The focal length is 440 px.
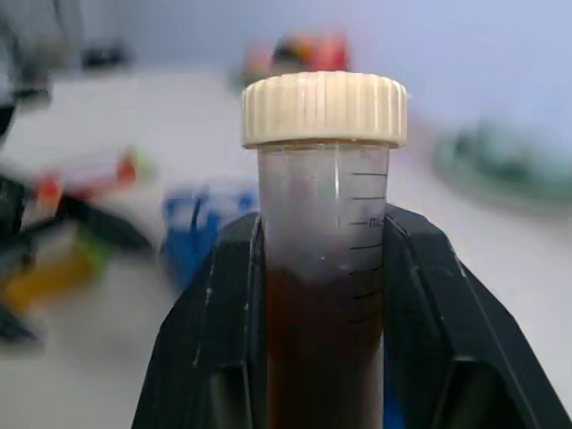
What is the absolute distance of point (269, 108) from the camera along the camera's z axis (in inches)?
3.18

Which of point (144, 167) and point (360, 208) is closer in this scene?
point (360, 208)

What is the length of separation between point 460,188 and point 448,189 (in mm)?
17

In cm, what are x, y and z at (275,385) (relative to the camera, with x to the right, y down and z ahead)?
(-0.2, 3.4, 8.9)

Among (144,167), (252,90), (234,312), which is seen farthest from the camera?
(144,167)

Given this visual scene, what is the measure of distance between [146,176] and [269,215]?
40.6 cm

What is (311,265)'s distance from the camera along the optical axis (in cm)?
8.3

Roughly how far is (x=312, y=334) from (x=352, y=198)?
27mm

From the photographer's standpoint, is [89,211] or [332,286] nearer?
[332,286]

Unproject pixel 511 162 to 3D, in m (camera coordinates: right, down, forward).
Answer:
(0.249, -0.058, 0.487)

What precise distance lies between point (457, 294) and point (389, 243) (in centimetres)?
2.1

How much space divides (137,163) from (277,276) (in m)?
0.436

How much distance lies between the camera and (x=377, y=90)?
0.080 meters

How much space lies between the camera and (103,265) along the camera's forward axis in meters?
0.312

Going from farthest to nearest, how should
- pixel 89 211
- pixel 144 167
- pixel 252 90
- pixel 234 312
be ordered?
pixel 144 167 > pixel 89 211 > pixel 252 90 > pixel 234 312

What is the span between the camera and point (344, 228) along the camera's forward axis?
0.269ft

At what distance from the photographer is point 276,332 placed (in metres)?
0.087

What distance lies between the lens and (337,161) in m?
0.080

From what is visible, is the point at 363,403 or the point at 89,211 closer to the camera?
the point at 363,403

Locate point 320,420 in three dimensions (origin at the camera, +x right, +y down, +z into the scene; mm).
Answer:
(7, 40, 87)

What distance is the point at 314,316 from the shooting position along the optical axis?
0.084 m

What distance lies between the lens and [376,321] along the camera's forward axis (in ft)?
0.289
